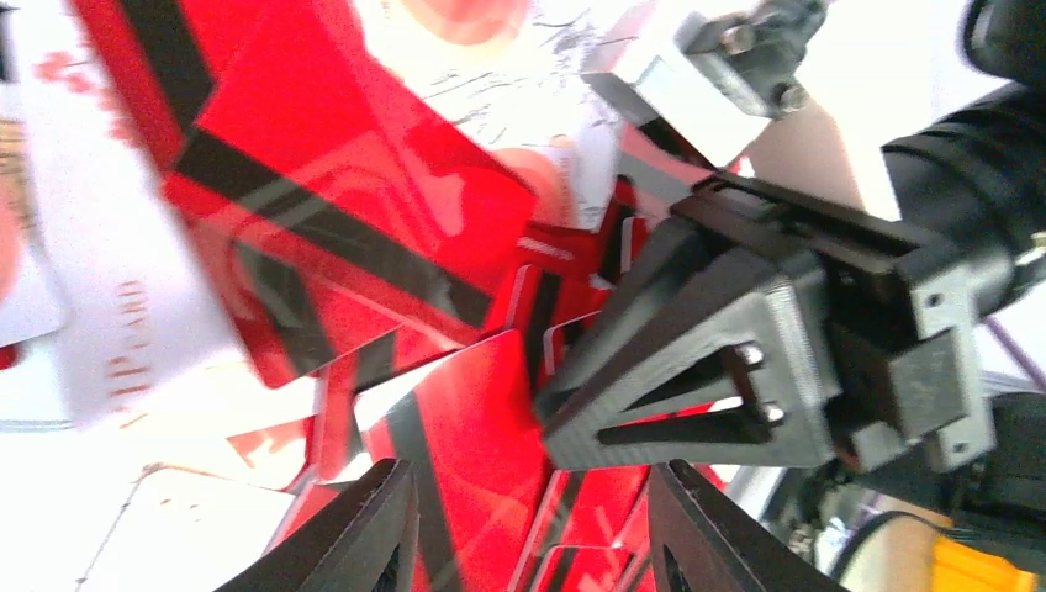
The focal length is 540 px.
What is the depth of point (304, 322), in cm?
12.7
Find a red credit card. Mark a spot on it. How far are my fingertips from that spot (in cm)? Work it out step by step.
Where the fingertips would meet: pixel (535, 487), depth ≈ 9.5 cm
Red credit card: pixel (328, 173), depth ≈ 12.7 cm
Forward = object depth − fingertip depth = 12.7 − 9.5 = 3.2 cm
Right of the fingertips ≈ -4.9 cm
Down from the fingertips ≈ -6.3 cm
Total distance = √(forward² + right² + down²) = √(3.2² + (-4.9)² + (-6.3)²) = 8.6 cm
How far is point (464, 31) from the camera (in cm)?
14.7
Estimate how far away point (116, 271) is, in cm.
10.4
